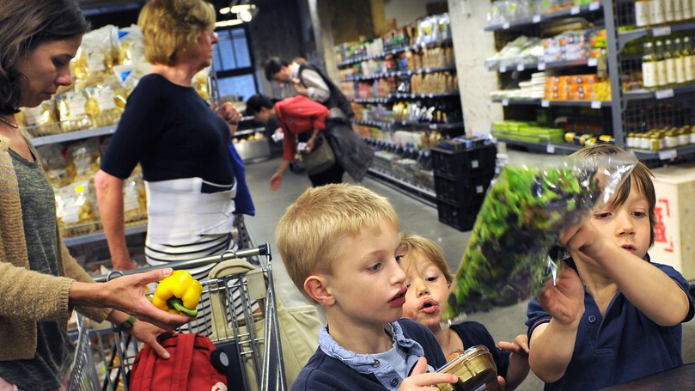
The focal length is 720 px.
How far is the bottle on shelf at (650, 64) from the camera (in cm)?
470.7
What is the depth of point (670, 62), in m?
4.688
